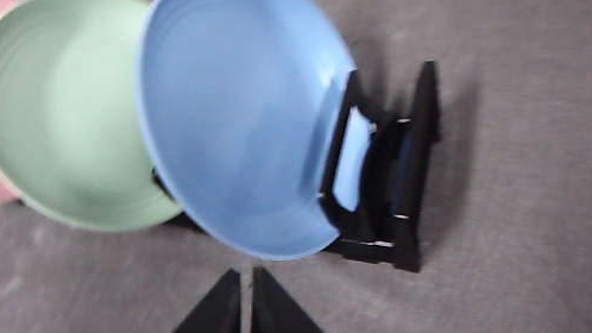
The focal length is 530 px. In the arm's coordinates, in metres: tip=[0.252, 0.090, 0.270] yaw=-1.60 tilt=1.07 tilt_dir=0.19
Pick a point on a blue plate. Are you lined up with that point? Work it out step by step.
Blue plate: pixel (240, 106)
Where the gripper would land if lowered straight down: below the picture
Offset right in the picture ~ -0.058 m
Offset up in the picture ~ 0.198 m
Picture right, in the arm's axes = (cos(yaw), sin(yaw)) = (cos(-1.60), sin(-1.60)) = (-0.029, -1.000)
Picture up, in the arm's axes = (-sin(yaw), cos(yaw)) = (1.000, -0.029)
Move = offset right * picture right + offset up * picture up = -0.058 * (-0.029, -1.000) + 0.198 * (1.000, -0.029) = (0.200, 0.052) m
Target = tip + move = (0.252, 0.090) + (0.200, 0.052) = (0.452, 0.142) m
Distance to move = sqrt(0.200**2 + 0.052**2) = 0.207 m
Lined up (within 0.02 m)? 0.207 >= 0.02, so no
